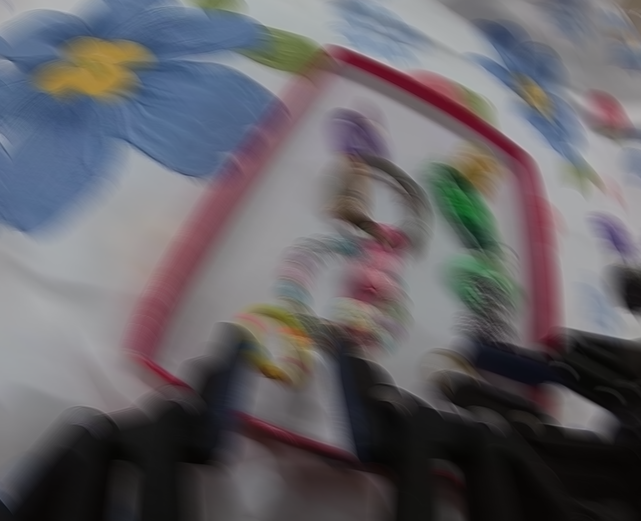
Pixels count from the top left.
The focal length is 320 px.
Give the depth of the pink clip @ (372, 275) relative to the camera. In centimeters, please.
15.4 centimetres.
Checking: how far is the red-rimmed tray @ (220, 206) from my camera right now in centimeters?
13.8 centimetres.
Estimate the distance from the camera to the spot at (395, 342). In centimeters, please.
15.9 centimetres.
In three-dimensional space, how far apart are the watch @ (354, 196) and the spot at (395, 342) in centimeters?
7.9 centimetres.
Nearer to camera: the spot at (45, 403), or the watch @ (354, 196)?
The spot at (45, 403).
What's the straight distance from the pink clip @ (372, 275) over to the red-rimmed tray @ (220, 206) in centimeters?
7.8 centimetres.
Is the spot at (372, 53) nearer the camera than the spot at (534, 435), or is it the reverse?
The spot at (534, 435).
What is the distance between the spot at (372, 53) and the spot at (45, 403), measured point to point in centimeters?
39.1 centimetres.
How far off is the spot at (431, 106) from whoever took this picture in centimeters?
26.4 centimetres.
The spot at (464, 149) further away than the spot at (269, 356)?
Yes.
